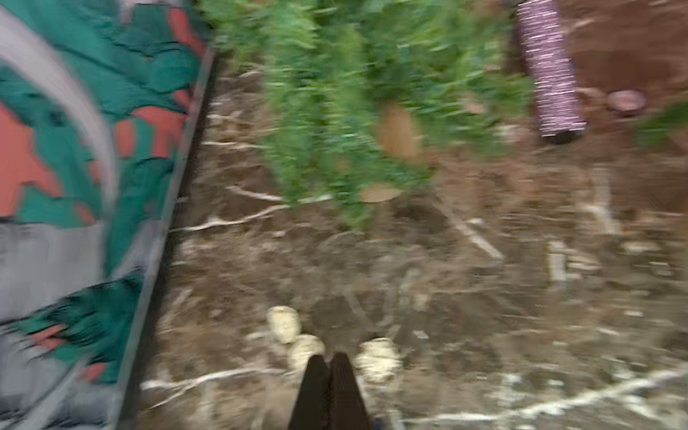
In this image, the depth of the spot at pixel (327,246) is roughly 446 mm.
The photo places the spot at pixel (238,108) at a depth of 543 mm.
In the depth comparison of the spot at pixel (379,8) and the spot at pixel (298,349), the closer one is the spot at pixel (379,8).
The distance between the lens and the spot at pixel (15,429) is 350 mm.
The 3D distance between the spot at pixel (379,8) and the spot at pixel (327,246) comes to 282 mm.
